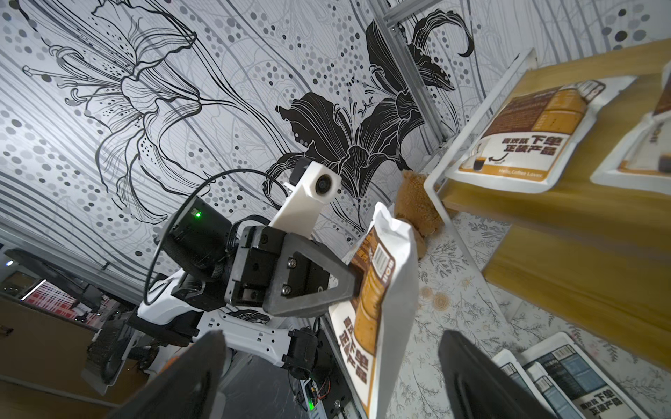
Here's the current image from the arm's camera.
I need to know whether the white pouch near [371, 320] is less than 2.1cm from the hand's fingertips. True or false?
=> false
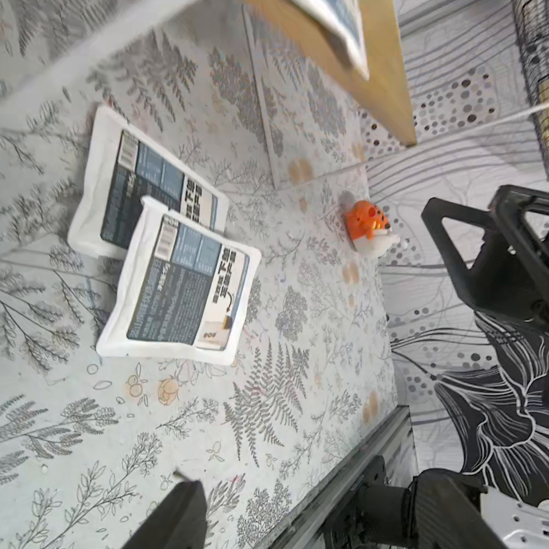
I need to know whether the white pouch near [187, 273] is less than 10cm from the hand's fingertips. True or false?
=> false
